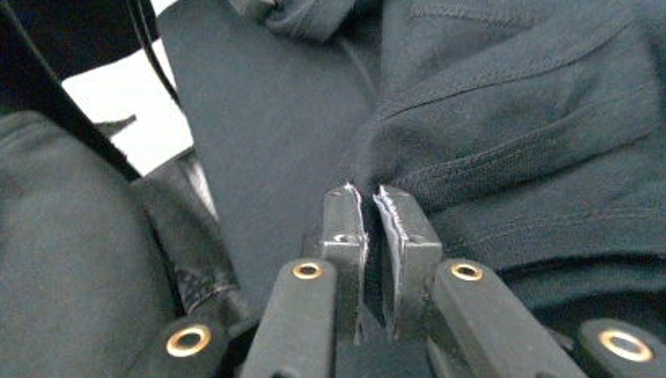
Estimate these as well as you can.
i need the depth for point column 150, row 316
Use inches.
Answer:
7 inches
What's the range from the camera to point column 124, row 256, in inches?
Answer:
8 inches
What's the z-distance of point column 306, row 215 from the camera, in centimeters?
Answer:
15 centimeters
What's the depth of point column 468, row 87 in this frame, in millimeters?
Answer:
88 millimeters
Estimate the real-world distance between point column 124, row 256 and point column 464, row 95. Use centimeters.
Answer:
20 centimeters
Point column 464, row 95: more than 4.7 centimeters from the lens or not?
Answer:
yes
